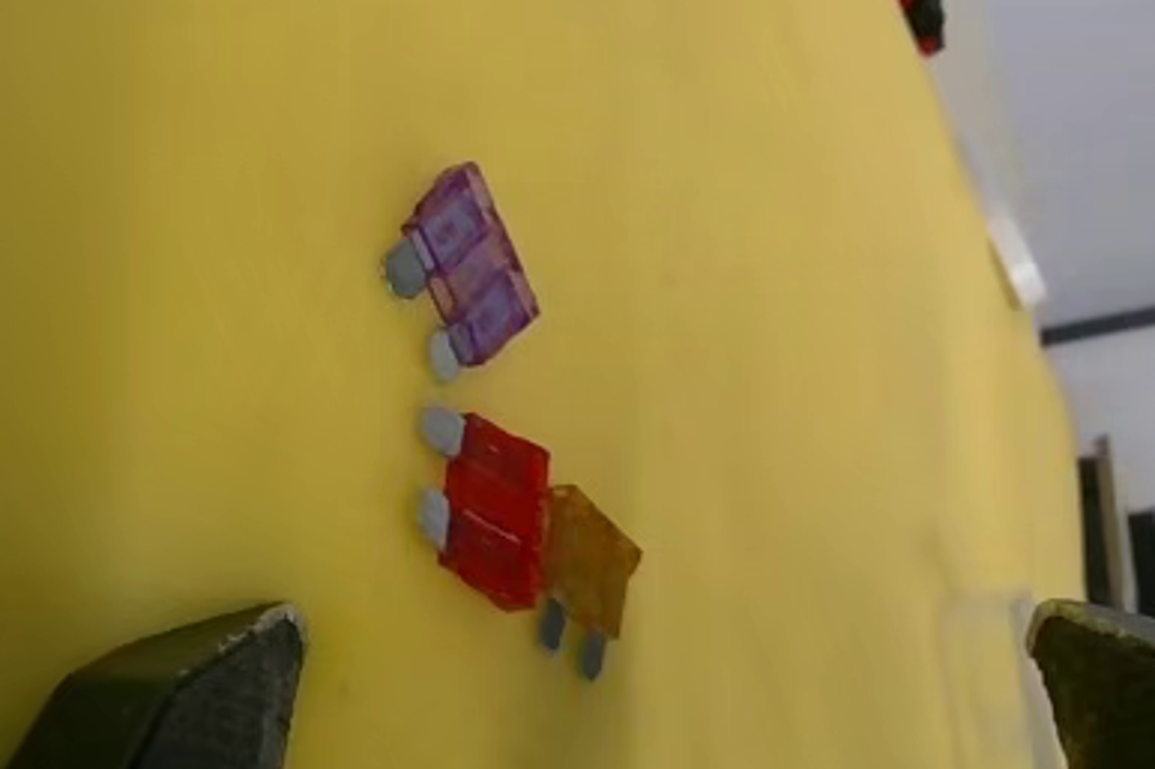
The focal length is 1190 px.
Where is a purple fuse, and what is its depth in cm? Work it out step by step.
Location: (450, 252)
Endpoints: (422, 203), (497, 352)
Apparent span = sqrt((497 - 422)**2 + (352 - 203)**2) = 167 px
Real span ~ 1.8 cm
Depth = focal length * real span / apparent span = 1190 * 1.8 / 167 = 12.8 cm
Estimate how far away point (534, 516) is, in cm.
12.7
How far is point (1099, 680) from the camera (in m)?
0.09
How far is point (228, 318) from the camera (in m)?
0.10
